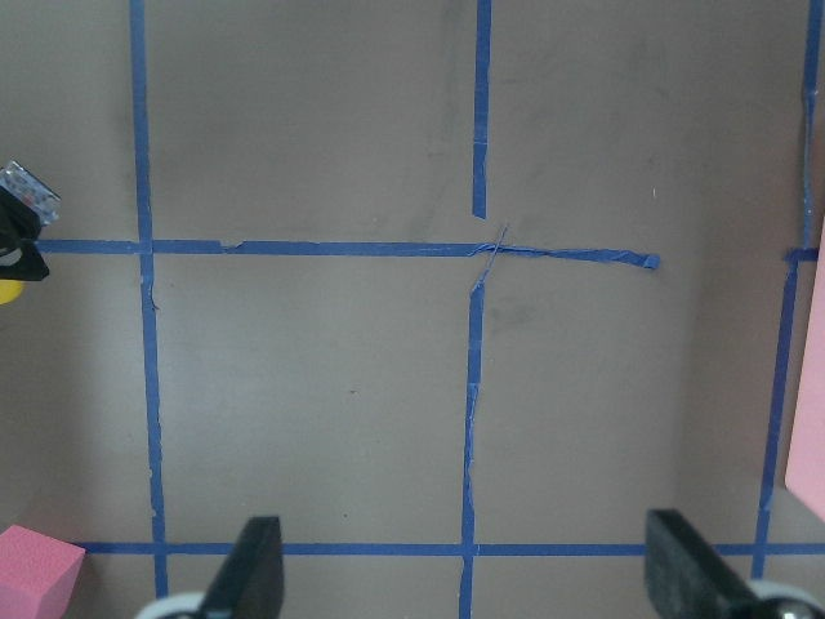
gripper line to the pink cube located at (39, 564), vertical (wrist cam): 0.156 meters down
the pink cube located at (39, 564) distance along gripper axis: 0.258 meters
the pink cube located at (39, 564) left/right from fingers: 0.290 meters to the left
